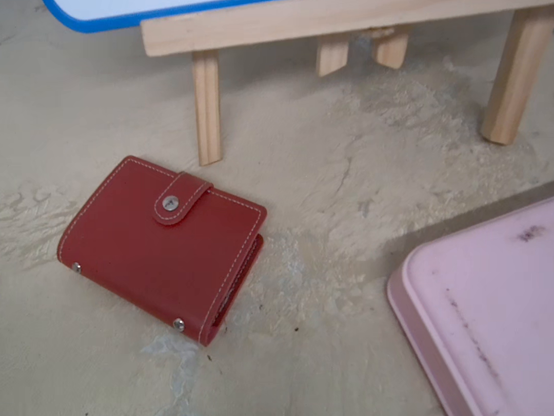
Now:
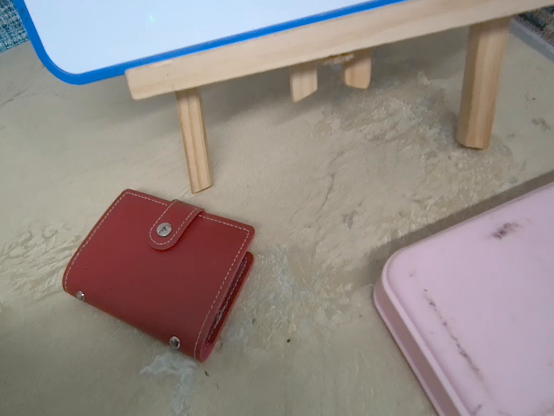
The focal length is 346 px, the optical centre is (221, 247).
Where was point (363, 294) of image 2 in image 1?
[375, 286]
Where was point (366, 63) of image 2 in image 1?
[402, 41]
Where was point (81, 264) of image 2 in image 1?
[78, 234]
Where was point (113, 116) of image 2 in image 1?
[114, 73]
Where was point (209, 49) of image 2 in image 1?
[237, 6]
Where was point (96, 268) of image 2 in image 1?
[94, 239]
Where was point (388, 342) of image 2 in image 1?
[398, 337]
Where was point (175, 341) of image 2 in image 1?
[179, 323]
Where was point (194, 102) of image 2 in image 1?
[211, 65]
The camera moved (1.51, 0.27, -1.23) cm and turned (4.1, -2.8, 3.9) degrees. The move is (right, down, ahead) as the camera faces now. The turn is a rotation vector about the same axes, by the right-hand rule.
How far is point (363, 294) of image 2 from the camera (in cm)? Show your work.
In image 1: (375, 286)
Lens distortion: small
With the camera's turn undone = (375, 286) rotated by (-4.1, 2.8, -3.9) degrees = (401, 301)
Disparity in x = 401 - 363 = 38 px
Pixels from centre = 401 - 221 = 180 px
Depth = (focal length × move right - pixels from centre × move ahead) / disparity = (346 × 1.51 - 180 × (-1.23)) / 38 = (522.46 - (-221.4)) / 38 = 743.86 / 38 = 19.6 cm
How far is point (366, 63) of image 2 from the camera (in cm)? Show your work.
In image 1: (402, 41)
Lens distortion: small, but non-square pixels can throw off triangulation
Estimated depth ≈ 19.5 cm
